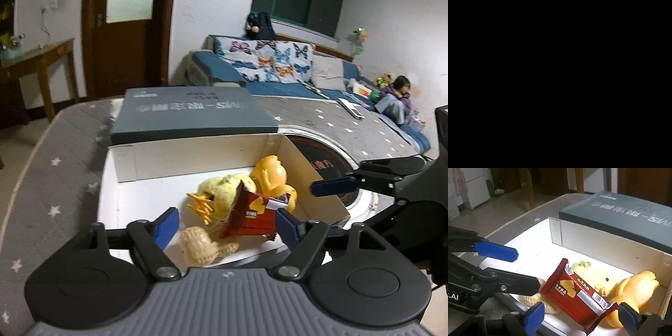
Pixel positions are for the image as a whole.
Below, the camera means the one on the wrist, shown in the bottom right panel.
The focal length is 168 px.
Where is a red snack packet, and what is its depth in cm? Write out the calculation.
Pixel: (579, 300)
Edge pixels: (551, 274), (602, 320)
Size in pixels = √((602 - 551)² + (320 - 274)²) = 69 px
Physical size ≈ 8.1 cm
Depth = focal length · physical size / size in pixels = 168 · 8.1 / 69 = 19.7 cm
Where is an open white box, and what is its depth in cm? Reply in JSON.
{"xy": [615, 248], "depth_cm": 28.8}
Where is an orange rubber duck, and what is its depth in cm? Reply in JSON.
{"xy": [639, 289], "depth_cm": 21.0}
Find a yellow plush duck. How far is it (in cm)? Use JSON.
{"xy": [592, 275], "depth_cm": 23.3}
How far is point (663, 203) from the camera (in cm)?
194.2
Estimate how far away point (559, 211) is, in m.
0.358
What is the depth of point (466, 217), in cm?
249.1
